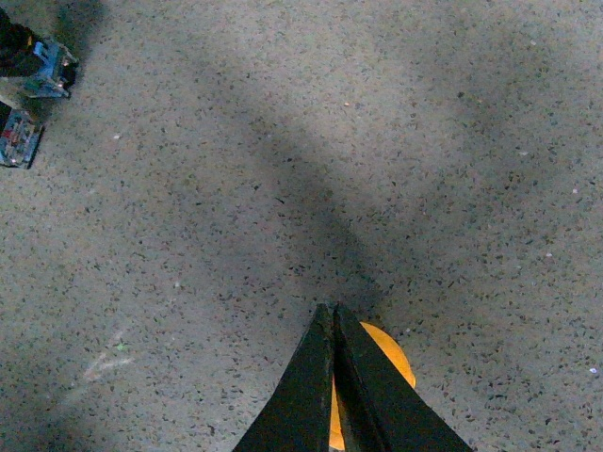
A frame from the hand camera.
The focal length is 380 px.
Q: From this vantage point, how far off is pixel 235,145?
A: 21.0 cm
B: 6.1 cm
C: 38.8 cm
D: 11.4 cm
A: A
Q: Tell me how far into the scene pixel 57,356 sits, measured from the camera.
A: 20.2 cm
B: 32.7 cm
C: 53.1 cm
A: A
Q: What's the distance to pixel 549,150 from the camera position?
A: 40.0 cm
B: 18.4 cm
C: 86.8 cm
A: B
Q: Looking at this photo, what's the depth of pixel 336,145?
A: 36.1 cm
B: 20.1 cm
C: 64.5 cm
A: B
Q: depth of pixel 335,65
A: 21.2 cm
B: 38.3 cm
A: A
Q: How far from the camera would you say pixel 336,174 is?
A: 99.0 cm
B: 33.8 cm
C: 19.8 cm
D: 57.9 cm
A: C
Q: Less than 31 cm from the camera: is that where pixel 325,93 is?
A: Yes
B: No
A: A
